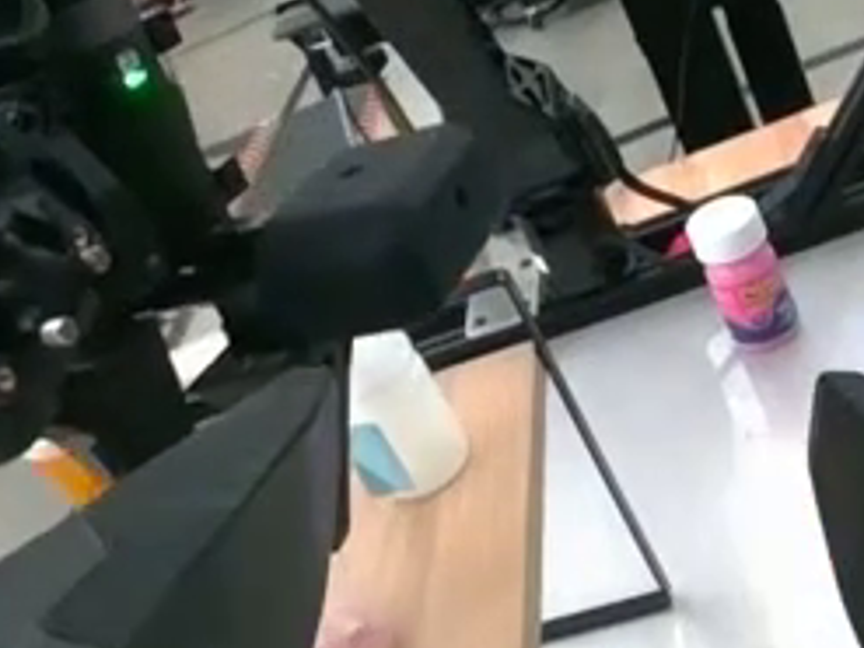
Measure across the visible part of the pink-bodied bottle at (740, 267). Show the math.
Real size: about 8.3 cm
Edges: (713, 200), (770, 343)
Size in pixels = sqrt((770 - 713)^2 + (343 - 200)^2) = 154 px
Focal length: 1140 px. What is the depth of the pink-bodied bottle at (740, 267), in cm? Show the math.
Distance = focal length * real size / size in pixels = 1140 * 8.3 / 154 = 61.4 cm
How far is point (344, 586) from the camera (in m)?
0.36
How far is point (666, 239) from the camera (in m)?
0.72
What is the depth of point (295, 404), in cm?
9.5
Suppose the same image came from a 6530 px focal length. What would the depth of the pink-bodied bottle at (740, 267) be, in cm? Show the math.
Distance = focal length * real size / size in pixels = 6530 * 8.3 / 154 = 351.9 cm
